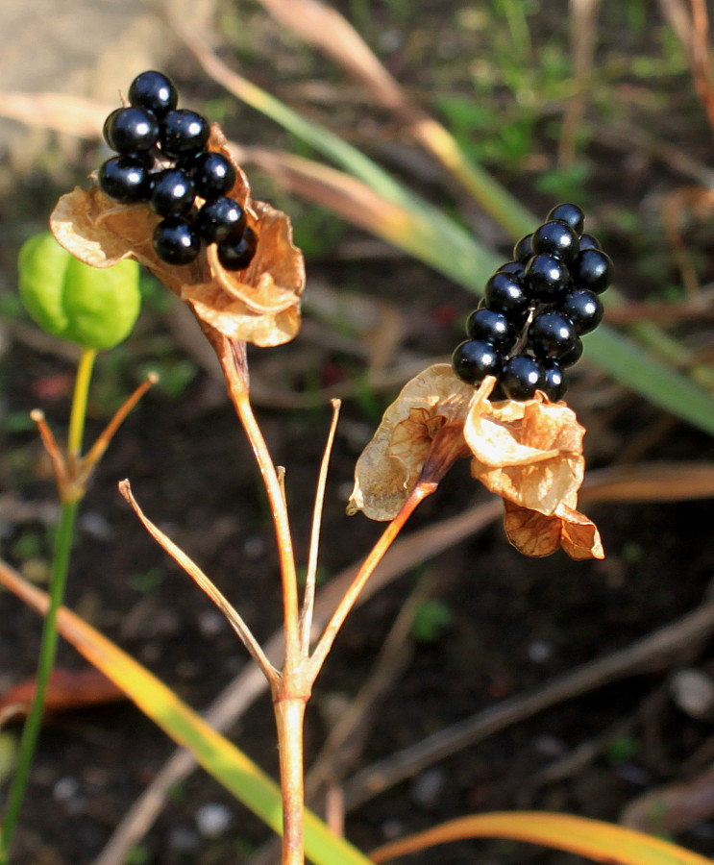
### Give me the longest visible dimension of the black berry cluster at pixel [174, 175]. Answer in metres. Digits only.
0.023

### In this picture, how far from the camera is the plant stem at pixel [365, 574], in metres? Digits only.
0.149

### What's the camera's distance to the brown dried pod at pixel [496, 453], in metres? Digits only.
0.154

